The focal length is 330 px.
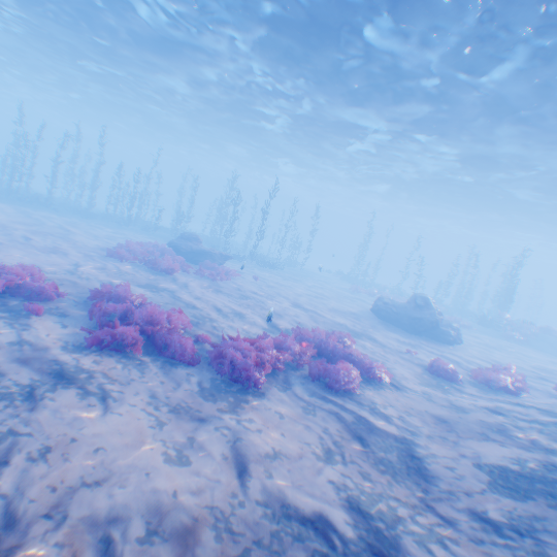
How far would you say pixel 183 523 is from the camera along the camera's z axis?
12.4 ft

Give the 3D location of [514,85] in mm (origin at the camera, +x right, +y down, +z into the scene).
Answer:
(10674, -8810, 15002)

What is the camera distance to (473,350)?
19320mm

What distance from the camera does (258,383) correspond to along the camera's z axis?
7338mm

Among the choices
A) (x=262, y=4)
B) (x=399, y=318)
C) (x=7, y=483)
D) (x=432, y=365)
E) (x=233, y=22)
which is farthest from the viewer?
(x=399, y=318)

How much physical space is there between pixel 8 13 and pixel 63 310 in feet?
85.5

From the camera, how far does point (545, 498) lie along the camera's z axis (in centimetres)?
536

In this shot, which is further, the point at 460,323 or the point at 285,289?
the point at 460,323

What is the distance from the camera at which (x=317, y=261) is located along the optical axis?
6600cm

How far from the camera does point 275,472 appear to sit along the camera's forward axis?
5018mm

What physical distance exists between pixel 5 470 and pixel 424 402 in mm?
8952

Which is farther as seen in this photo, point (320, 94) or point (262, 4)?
point (320, 94)

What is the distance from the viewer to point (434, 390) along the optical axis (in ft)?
34.4

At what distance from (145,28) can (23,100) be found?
4855cm

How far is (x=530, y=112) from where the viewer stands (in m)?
16.9

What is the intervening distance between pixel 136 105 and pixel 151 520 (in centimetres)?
4114

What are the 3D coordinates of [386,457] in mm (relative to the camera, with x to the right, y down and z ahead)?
(1943, 3233, 6242)

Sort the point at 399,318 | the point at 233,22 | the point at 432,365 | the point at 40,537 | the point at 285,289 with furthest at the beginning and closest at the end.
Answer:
the point at 285,289 > the point at 399,318 > the point at 233,22 > the point at 432,365 > the point at 40,537

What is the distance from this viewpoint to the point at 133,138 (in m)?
58.2

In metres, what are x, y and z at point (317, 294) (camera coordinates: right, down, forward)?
(2.66, 1.07, 23.28)

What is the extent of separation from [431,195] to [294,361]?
124ft

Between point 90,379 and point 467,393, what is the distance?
10793 millimetres
